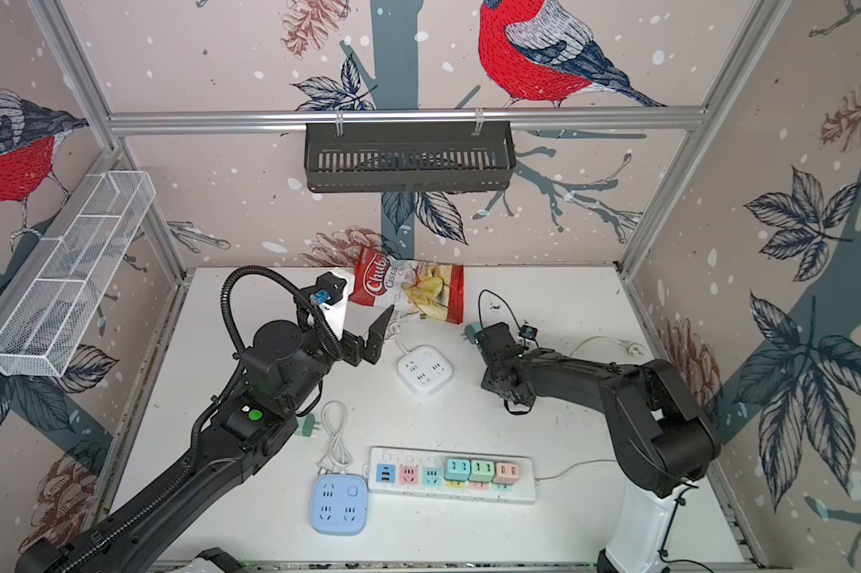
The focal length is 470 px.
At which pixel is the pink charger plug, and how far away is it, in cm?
(507, 473), 81.8 cm
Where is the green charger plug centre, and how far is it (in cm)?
(481, 471), 81.8 cm
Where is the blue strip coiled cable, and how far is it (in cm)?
(339, 455), 90.3 cm
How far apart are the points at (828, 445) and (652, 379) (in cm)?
37.7
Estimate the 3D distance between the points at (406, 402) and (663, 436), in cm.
53.8
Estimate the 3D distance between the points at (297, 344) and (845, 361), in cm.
75.8
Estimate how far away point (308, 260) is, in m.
1.269
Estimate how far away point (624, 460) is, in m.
0.538
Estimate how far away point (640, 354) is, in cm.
104.2
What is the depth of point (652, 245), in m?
1.170
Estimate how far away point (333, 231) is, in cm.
119.5
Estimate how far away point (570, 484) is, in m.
0.878
